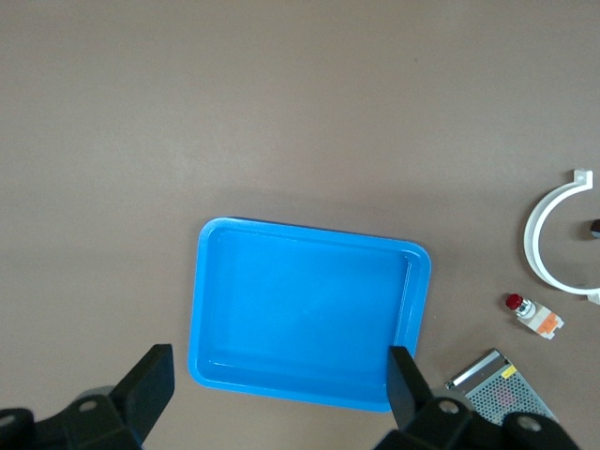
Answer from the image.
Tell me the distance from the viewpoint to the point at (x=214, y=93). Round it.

About 52 centimeters

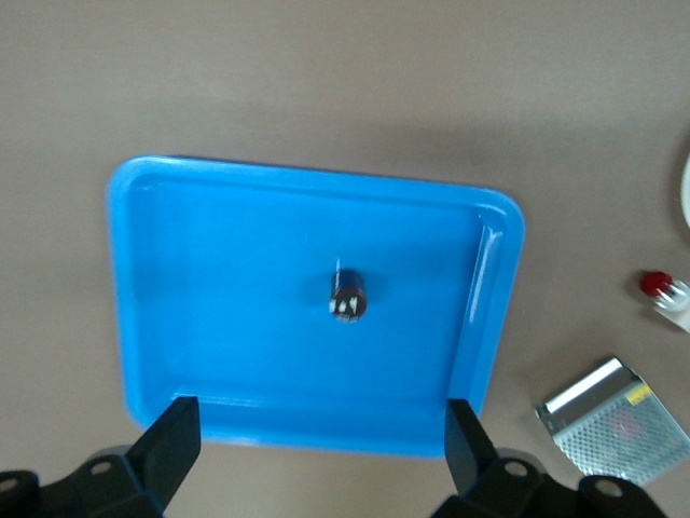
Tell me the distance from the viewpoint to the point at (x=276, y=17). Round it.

About 31 centimeters

